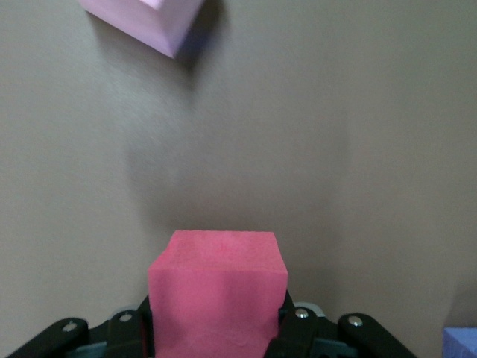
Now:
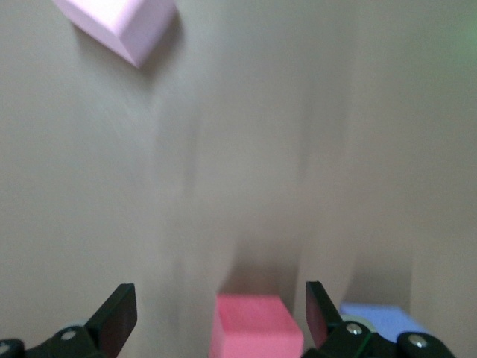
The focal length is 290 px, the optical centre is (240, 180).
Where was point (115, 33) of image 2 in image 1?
[155, 5]
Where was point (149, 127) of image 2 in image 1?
[195, 130]
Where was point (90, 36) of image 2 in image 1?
[112, 28]
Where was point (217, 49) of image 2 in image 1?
[266, 24]
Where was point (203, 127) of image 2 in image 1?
[259, 122]
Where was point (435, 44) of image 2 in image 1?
out of view
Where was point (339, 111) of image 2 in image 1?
[423, 82]
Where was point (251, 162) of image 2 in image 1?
[322, 159]
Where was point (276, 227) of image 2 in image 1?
[360, 235]
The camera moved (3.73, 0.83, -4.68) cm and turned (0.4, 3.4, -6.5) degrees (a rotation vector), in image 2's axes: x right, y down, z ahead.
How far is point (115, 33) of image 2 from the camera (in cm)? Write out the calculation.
Same point in image 1: (155, 5)
Lens distortion: small
Without the rotation = (155, 5) rotated by (-0.4, -3.4, 6.5) degrees = (157, -5)
Disparity in x = 157 - 115 = 42 px
Pixels from centre = 157 - 240 = -83 px
Depth = (focal length * move right - pixels from centre * move ahead) / disparity = (290 * 3.73 - (-83) * (-4.68)) / 42 = (1081.7 - 388.44) / 42 = 693.26 / 42 = 16.5 cm
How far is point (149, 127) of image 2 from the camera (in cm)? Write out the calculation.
Same point in image 1: (195, 130)
Lens distortion: small
Without the rotation = (195, 130) rotated by (-0.4, -3.4, 6.5) degrees = (183, 126)
Disparity in x = 183 - 149 = 34 px
Pixels from centre = 183 - 240 = -57 px
Depth = (focal length * move right - pixels from centre * move ahead) / disparity = (290 * 3.73 - (-57) * (-4.68)) / 34 = (1081.7 - 266.76) / 34 = 814.94 / 34 = 24.0 cm
